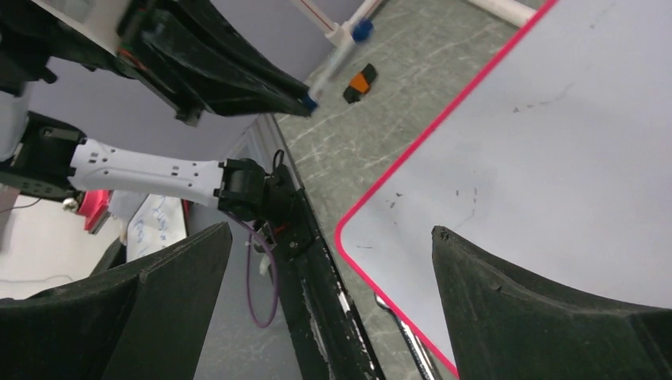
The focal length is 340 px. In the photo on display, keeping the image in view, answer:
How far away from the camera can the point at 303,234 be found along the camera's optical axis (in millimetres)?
588

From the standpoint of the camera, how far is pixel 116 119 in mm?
694

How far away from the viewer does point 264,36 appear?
2.245 feet

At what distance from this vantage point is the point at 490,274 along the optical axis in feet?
0.298

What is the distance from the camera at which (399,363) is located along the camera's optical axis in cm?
41.7

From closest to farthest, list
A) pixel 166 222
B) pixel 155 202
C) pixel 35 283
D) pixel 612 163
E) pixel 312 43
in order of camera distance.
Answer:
1. pixel 612 163
2. pixel 312 43
3. pixel 166 222
4. pixel 155 202
5. pixel 35 283

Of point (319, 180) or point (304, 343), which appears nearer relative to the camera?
point (304, 343)

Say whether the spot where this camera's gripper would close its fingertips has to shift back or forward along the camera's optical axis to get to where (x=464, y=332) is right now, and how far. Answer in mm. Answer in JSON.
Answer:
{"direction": "back", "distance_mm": 40}

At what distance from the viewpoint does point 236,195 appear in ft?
1.718

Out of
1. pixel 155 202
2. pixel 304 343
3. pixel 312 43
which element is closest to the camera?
pixel 304 343

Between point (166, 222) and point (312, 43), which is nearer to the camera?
point (312, 43)

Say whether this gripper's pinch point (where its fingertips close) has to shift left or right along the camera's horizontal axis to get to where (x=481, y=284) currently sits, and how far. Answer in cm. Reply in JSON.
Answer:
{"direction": "right", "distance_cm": 4.5}

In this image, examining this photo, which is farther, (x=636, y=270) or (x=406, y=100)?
(x=406, y=100)

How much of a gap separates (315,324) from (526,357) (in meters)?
0.475

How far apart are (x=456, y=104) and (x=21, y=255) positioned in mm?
3047

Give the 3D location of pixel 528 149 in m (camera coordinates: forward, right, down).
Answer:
(0.255, 0.139, -0.029)

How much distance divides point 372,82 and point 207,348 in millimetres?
592

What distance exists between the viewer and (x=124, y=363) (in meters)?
0.077

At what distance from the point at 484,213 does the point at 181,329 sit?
23.1 centimetres

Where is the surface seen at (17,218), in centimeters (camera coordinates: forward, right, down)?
(233.0, -222.9, 20.9)

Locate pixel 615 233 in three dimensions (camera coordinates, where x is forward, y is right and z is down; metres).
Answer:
(0.242, 0.194, 0.032)

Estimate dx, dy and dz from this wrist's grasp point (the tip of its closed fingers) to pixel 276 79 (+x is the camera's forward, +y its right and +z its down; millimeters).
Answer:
(110, -44, -101)

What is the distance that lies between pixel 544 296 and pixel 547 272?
0.714 ft

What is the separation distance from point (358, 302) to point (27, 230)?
112.89 inches

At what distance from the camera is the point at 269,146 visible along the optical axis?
75.2 cm

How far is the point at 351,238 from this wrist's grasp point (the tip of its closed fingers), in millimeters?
161

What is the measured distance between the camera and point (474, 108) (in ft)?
0.869
